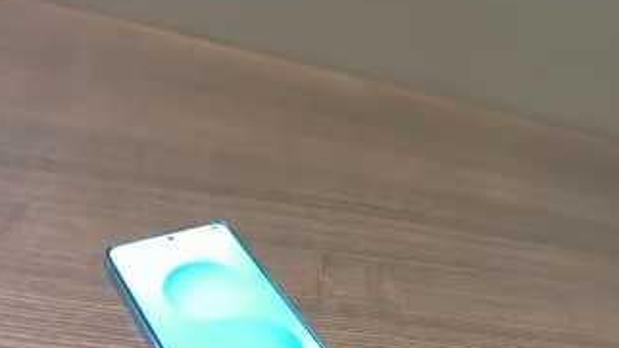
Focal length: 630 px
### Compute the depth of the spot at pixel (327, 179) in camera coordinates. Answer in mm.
Around 460 millimeters.

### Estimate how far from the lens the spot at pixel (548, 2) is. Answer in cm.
The camera is 58.5 centimeters from the spot at pixel (548, 2).

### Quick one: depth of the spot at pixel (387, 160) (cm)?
That's 50.3 centimeters.

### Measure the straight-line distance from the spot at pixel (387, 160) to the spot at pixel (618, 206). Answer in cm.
About 22.4 centimeters.

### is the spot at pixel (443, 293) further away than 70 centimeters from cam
no

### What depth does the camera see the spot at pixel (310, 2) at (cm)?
Approximately 59.1 centimeters.

